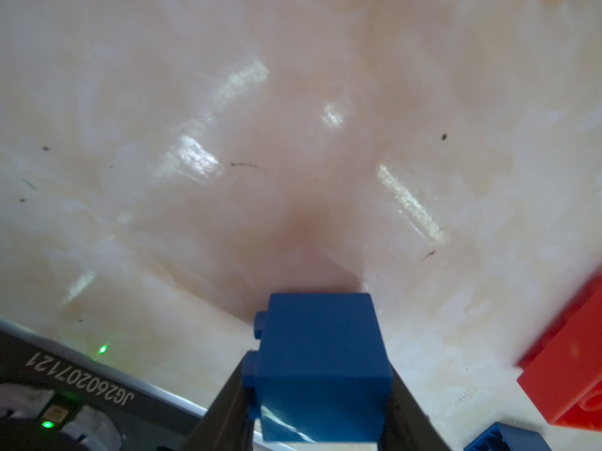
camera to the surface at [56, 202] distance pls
Its depth is about 8.6 centimeters.
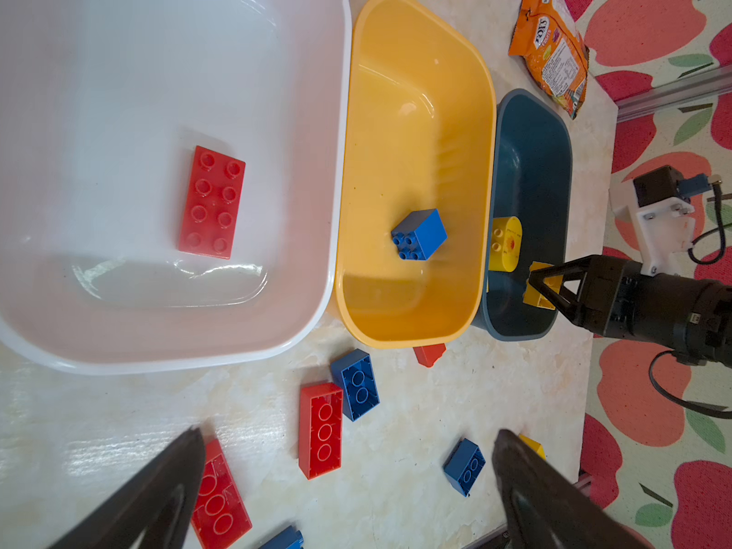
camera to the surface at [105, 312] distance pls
Its depth is about 17.8 centimeters.
